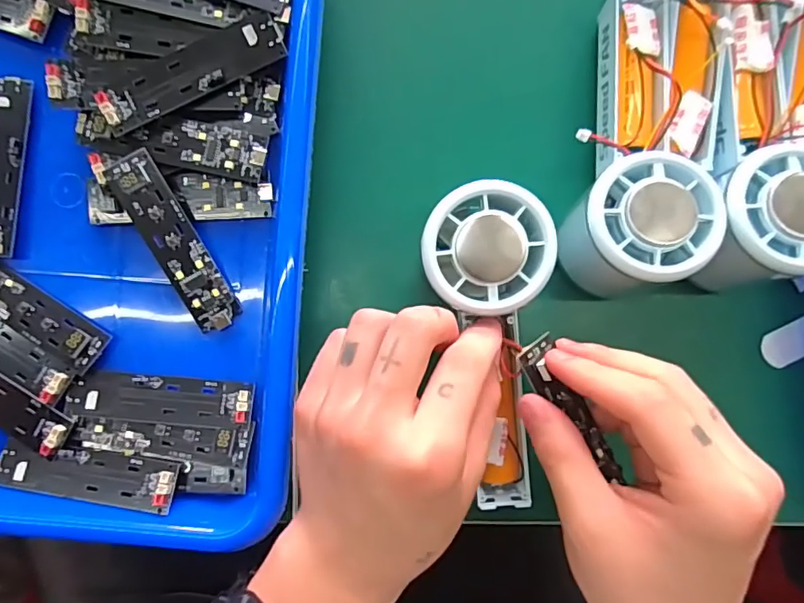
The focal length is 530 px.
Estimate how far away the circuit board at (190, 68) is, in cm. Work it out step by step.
Edge pixels: (100, 115), (282, 28)
Physical span ≈ 9.5 cm
Apparent span = sqrt((282 - 100)^2 + (115 - 28)^2) = 202 px
Depth = focal length * physical span / apparent span = 530 * 9.5 / 202 = 24.9 cm
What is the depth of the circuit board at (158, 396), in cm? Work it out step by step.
Edge pixels: (66, 393), (252, 407)
Physical span ≈ 9.2 cm
Apparent span = sqrt((252 - 66)^2 + (407 - 393)^2) = 187 px
Depth = focal length * physical span / apparent span = 530 * 9.2 / 187 = 26.1 cm
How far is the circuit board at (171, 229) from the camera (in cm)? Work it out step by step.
Edge pixels: (119, 158), (230, 325)
Physical span ≈ 9.8 cm
Apparent span = sqrt((230 - 119)^2 + (325 - 158)^2) = 201 px
Depth = focal length * physical span / apparent span = 530 * 9.8 / 201 = 25.8 cm
